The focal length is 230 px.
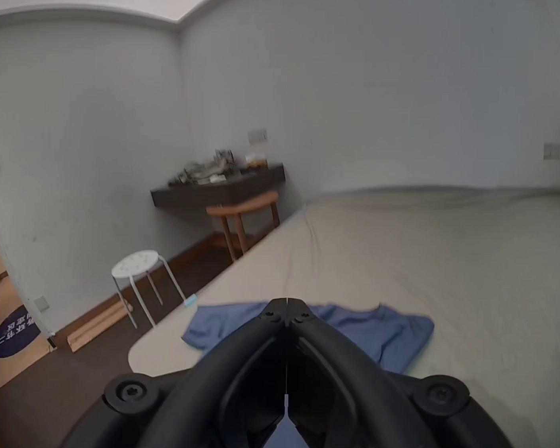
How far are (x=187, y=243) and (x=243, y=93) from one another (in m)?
1.465

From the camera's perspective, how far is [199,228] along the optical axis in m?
2.196

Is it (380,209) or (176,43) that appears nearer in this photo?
(380,209)

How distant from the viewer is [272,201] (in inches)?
49.48

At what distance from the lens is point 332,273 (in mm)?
685

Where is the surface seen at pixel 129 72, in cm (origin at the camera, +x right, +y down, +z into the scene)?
(-130.7, -123.9, 133.8)

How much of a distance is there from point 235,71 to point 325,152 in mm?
1023

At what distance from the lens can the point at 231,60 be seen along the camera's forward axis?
1.519 meters

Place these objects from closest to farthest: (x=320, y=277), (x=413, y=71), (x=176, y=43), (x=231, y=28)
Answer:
(x=320, y=277), (x=413, y=71), (x=231, y=28), (x=176, y=43)

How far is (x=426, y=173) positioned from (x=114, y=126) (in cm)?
228.8

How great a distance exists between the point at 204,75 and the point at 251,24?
0.641 metres

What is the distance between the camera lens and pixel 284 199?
181.6 cm

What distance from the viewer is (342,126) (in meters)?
1.353

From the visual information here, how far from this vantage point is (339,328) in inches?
18.62

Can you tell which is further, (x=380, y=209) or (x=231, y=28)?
(x=231, y=28)

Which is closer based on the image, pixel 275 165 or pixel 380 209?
pixel 380 209

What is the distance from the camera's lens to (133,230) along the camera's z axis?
5.274 ft

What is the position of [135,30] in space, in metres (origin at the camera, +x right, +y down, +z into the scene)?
(-1.348, -1.695, 1.229)

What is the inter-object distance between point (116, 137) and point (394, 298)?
2.005 metres

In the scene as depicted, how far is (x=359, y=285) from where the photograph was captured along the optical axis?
60.1 cm

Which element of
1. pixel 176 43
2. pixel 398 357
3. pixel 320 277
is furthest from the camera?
pixel 176 43

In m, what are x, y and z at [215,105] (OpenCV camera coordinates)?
(-0.580, -1.036, 1.759)

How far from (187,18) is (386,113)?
80.21 inches
